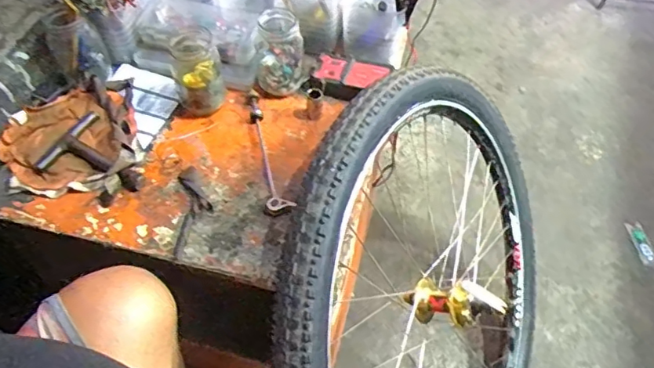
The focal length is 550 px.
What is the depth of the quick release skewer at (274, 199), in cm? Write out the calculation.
Opposite edges: (248, 93), (290, 209)
Real size parallel to the image plane ≈ 15.4 cm
Size in the image = √((290 − 248)² + (209 − 93)²) = 123 px
Distance from the camera = focal length × real size / size in the image = 550 × 15.4 / 123 = 68.9 cm
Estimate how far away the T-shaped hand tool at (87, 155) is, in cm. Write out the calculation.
Opposite edges: (34, 163), (140, 186)
Real size parallel to the image plane ≈ 13.1 cm
Size in the image = √((140 − 34)² + (186 − 163)²) = 108 px
Distance from the camera = focal length × real size / size in the image = 550 × 13.1 / 108 = 66.7 cm
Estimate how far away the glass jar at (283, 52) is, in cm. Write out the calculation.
Opposite edges: (279, 8), (280, 96)
Real size parallel to the image plane ≈ 11.6 cm
Size in the image = √((280 − 279)² + (96 − 8)²) = 88 px
Distance from the camera = focal length × real size / size in the image = 550 × 11.6 / 88 = 72.5 cm
